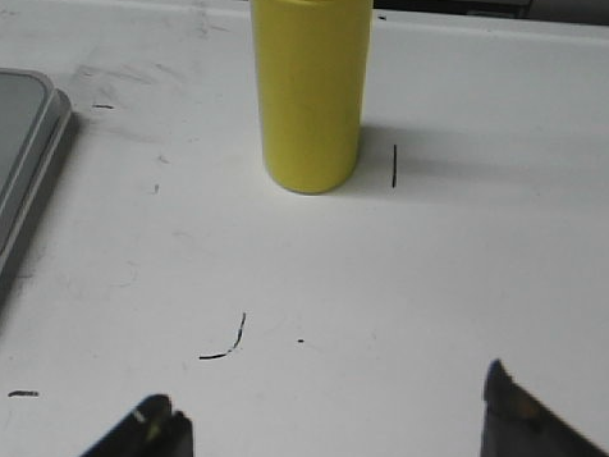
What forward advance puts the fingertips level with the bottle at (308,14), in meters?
Approximately 0.210 meters.
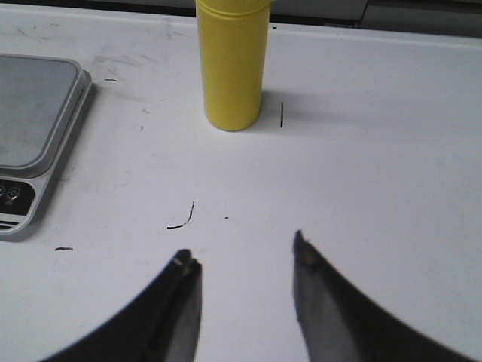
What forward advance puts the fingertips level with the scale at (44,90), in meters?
Approximately 0.290 meters.
